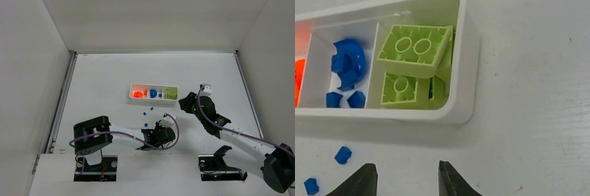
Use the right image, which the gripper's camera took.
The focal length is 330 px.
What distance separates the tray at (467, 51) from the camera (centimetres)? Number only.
23.8

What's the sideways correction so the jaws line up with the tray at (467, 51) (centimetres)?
right 4.2

